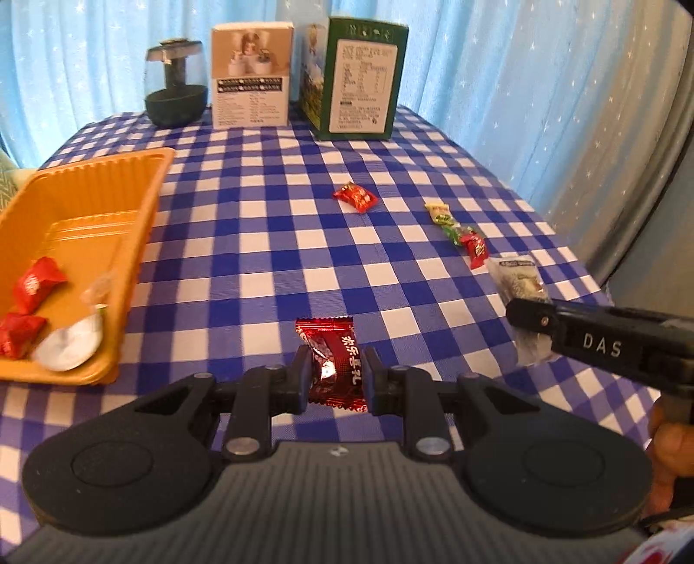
Depth of the white box near [251, 73] from the viewer in inches? Use a full sentence.
Answer: The camera sees the white box near [251, 73] at a depth of 17.5 inches.
Which is farther away in this picture, the green box near [362, 78] or the checked desk near [269, 242]? Use a full sentence.
Answer: Of the green box near [362, 78] and the checked desk near [269, 242], the one farther from the camera is the green box.
Would the small red candy near [475, 249] be farther from the viewpoint than the dark red foil candy near [331, 364]? Return a boolean.
Answer: true
Depth estimate for the blue curtain near [498, 78], please. In inches, please. Use a full sentence.
Answer: In this image, the depth of the blue curtain near [498, 78] is roughly 26.2 inches.
Which is nearer in depth, the yellow-green candy near [440, 213] or the surface at [281, 285]? Use a full sentence.
Answer: Comparing the yellow-green candy near [440, 213] and the surface at [281, 285], the smaller distance from the camera belongs to the surface at [281, 285].
